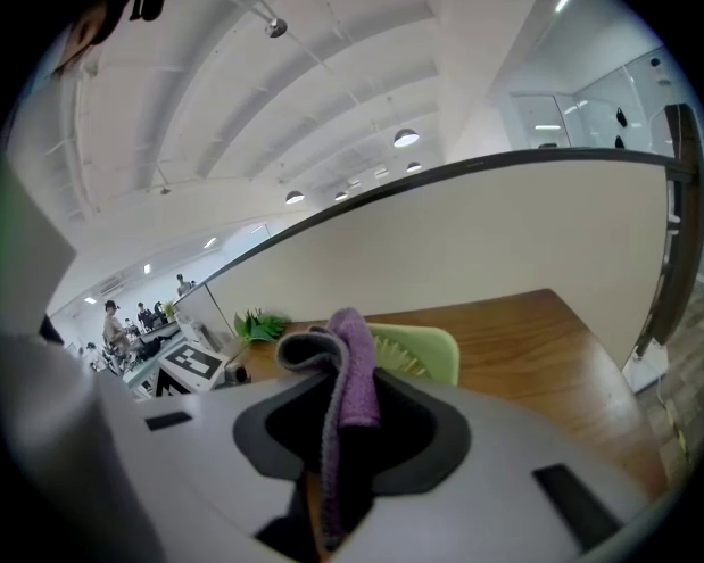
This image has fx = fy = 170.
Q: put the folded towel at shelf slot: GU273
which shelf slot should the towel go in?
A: GU273
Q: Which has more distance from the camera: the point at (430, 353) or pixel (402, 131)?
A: pixel (402, 131)
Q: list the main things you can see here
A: gripper, cloth, green container, wooden table, green leaves, partition, ceiling lamps, people
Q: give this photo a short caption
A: gripper holding a purple and grey cloth
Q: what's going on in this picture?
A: a gripper is holding a folded purple and grey cloth over a wooden table with a green container on it, in a bright room with people in the background.
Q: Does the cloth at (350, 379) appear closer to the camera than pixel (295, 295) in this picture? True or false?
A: true
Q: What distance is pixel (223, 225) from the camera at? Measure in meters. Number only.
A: 3.918
